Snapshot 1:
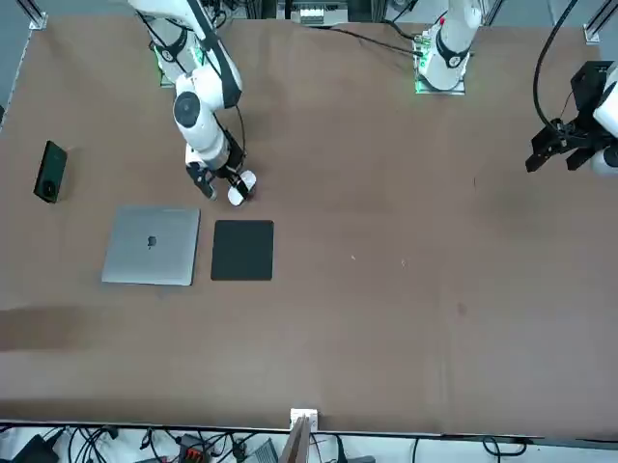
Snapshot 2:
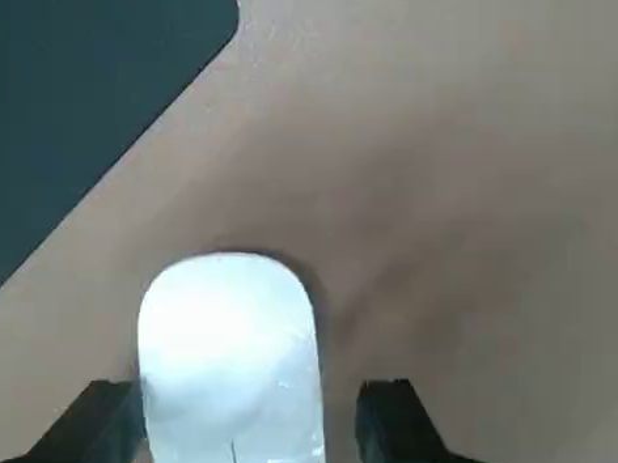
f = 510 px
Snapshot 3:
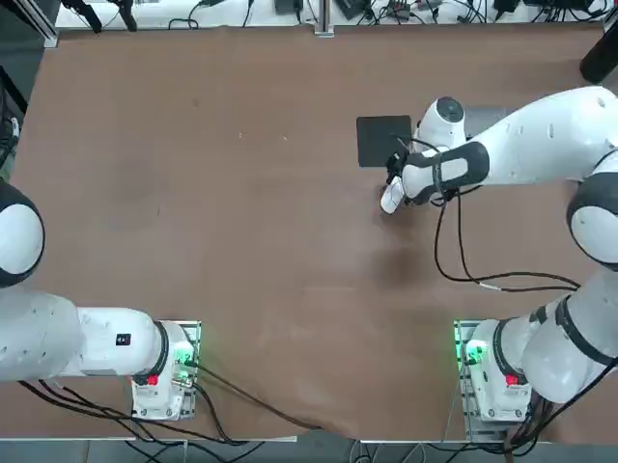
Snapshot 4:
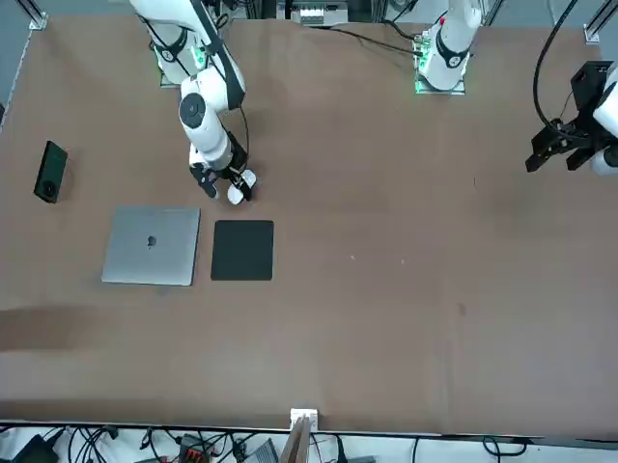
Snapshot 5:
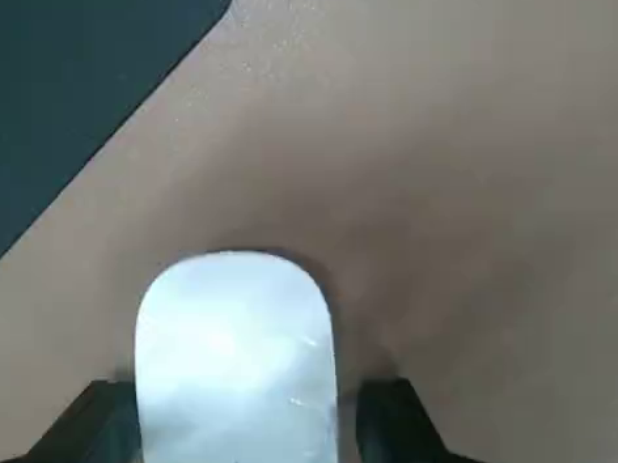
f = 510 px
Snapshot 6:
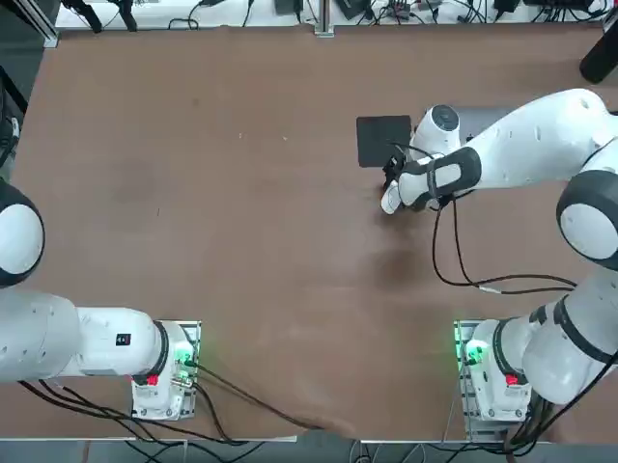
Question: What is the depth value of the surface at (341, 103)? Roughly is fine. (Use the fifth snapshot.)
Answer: ~15 centimetres

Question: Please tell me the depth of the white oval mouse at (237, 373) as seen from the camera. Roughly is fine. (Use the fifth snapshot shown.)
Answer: ~14 centimetres

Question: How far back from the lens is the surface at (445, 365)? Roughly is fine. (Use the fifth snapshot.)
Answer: ~16 centimetres

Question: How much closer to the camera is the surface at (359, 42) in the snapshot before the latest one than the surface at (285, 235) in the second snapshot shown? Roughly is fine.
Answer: 3 centimetres

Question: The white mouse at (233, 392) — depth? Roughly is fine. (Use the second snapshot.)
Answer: ~16 centimetres

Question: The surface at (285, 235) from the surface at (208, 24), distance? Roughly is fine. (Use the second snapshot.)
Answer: ~7 centimetres

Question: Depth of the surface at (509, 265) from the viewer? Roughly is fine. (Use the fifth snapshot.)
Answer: ~15 centimetres

